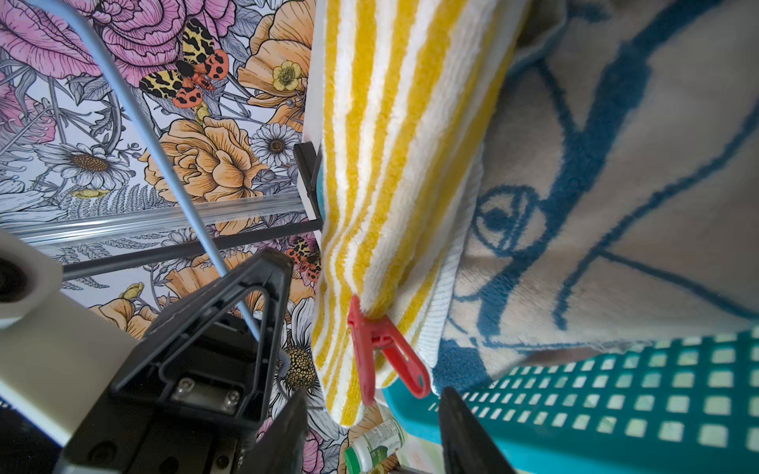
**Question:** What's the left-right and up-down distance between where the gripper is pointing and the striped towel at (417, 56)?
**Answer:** 0.5 inches to the right, then 3.9 inches up

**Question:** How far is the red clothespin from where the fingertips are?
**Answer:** 1.3 inches

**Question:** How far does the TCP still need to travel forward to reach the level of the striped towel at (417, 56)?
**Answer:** 1.4 inches

